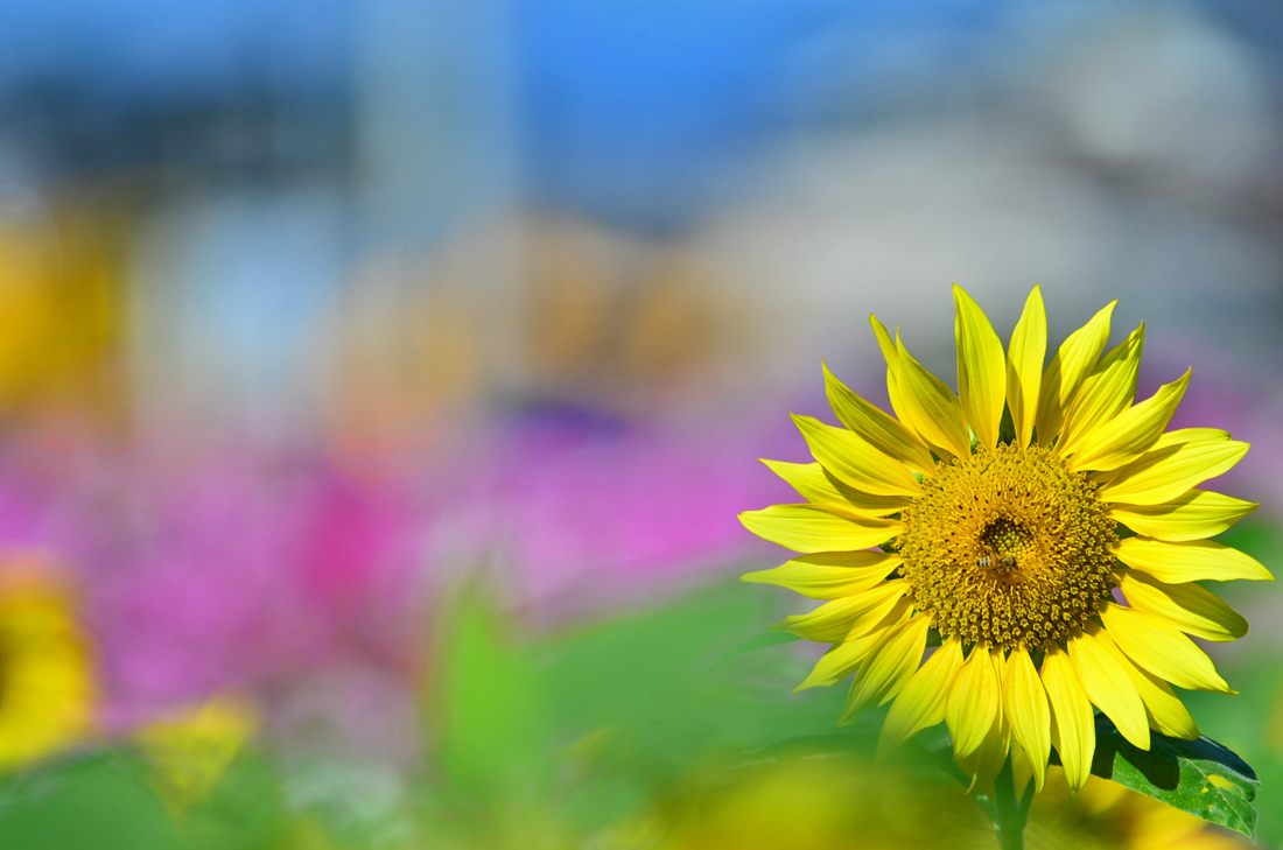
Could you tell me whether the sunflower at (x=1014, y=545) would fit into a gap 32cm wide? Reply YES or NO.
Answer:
YES
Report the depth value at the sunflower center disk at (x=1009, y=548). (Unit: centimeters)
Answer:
51.3cm
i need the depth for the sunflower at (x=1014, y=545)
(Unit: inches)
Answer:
20.1in
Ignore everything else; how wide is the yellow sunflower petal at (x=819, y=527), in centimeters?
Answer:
1.5cm
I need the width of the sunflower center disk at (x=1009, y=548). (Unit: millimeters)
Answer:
66mm
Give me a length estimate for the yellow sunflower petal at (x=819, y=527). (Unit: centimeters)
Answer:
5.1cm
